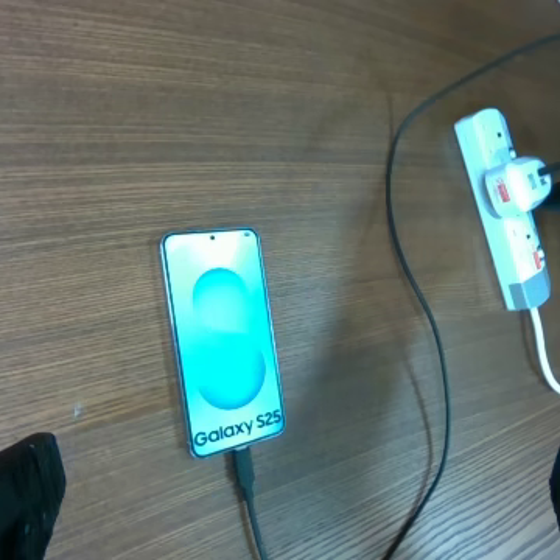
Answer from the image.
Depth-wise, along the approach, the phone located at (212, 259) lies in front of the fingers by 23.6 cm.
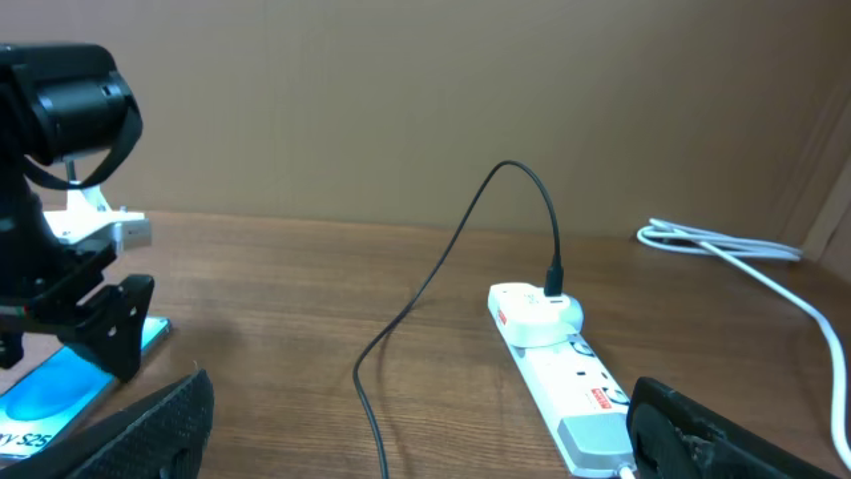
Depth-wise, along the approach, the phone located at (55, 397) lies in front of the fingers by 15.6 cm.
